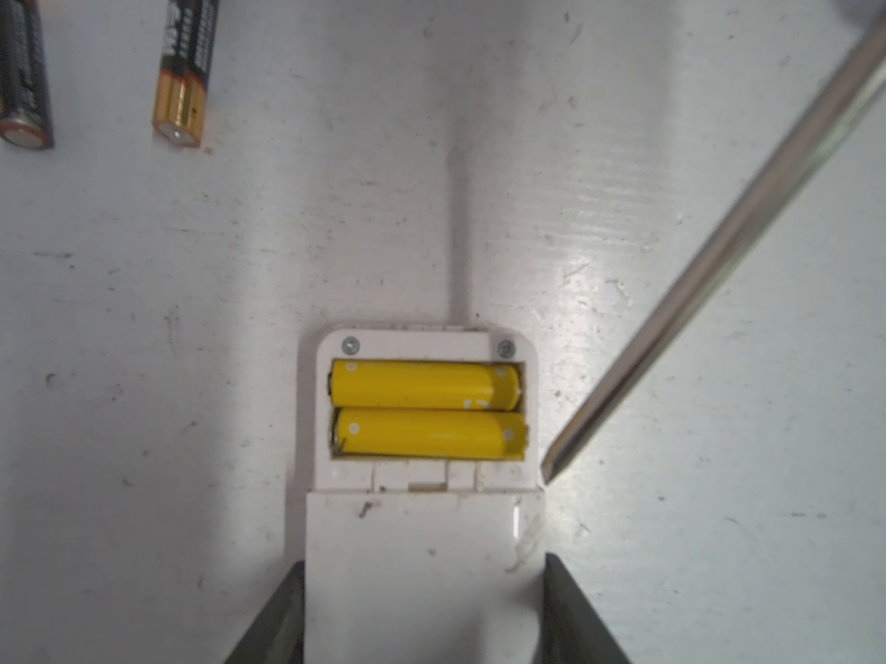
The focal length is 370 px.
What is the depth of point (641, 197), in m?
0.103
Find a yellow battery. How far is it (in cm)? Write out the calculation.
Position in the image: (372, 384)
Edges: (330, 383), (519, 387)
Apparent span = √((519 − 330)² + (387 − 383)²) = 189 px
Actual span ≈ 4.1 cm
Depth = focal length × actual span / apparent span = 370 × 4.1 / 189 = 8.0 cm
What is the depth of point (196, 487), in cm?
9.5
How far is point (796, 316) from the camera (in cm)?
10.6
